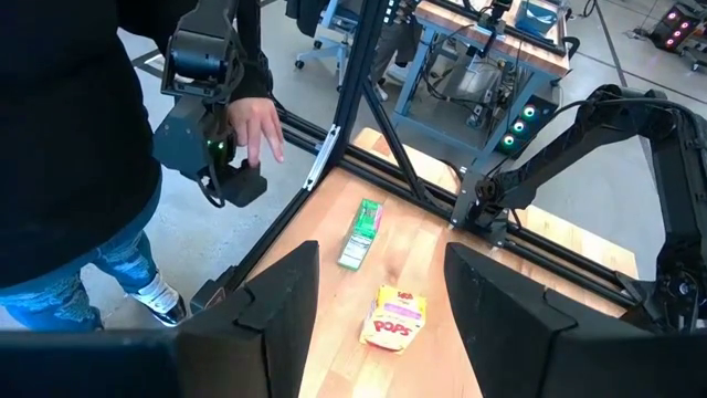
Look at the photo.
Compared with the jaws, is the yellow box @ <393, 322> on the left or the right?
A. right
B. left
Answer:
A.
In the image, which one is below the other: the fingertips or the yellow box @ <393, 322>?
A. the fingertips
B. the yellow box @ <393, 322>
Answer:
B.
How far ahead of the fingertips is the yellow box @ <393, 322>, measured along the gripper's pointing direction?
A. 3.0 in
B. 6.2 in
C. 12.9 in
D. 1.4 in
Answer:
C.
